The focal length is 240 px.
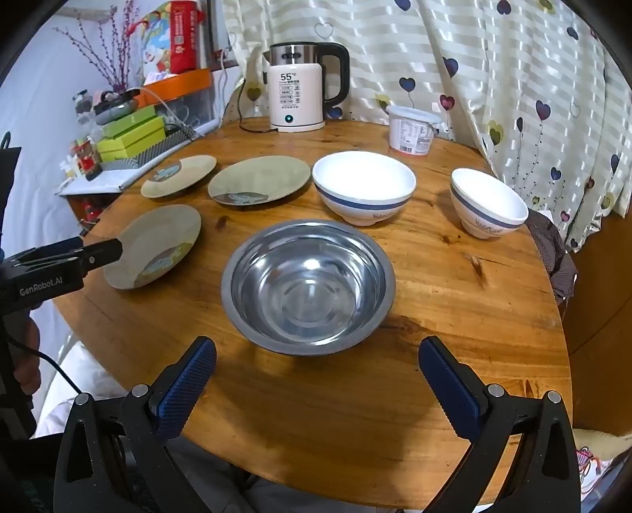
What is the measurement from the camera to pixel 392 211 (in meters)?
0.23

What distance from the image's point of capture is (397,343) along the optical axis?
0.593ft

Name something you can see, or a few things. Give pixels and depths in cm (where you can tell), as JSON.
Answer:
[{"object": "smaller white bowl", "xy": [488, 203]}, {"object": "steel bowl", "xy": [308, 286], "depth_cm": 21.5}, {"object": "brown cabinet", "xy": [600, 308]}, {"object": "wide white bowl", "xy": [363, 186], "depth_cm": 27.5}]

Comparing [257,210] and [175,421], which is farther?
[257,210]

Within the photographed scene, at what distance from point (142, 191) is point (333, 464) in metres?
0.47

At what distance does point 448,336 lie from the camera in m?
0.18

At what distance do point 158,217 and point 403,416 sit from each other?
372mm

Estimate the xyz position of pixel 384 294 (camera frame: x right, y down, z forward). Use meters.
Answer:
(0.049, 0.019, 0.167)

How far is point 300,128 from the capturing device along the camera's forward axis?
0.52 meters

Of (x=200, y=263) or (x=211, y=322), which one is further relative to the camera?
(x=200, y=263)

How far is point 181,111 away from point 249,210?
0.64 m

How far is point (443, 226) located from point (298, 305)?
0.696ft

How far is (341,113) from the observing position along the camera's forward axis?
60.9cm

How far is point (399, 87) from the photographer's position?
0.52 metres

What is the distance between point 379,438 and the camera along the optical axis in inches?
5.20

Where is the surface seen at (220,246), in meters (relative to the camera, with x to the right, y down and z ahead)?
(-0.107, -0.024, 0.260)

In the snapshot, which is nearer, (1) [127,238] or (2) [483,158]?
(1) [127,238]

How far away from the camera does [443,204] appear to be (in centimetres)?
31.4
